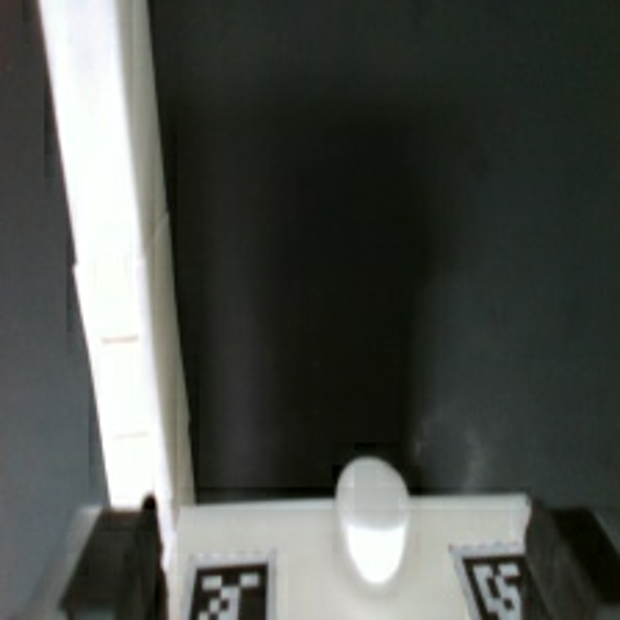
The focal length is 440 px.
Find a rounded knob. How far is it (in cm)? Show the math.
Position in the image: (375, 521)
Opposite edges: (339, 523), (408, 523)
Apparent span = 408 - 339 = 69 px
Actual span ≈ 1.7 cm
Distance from the camera = focal length * actual span / apparent span = 440 * 1.7 / 69 = 10.8 cm
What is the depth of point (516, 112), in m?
0.163
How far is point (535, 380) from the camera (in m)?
0.188
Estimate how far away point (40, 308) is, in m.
0.168
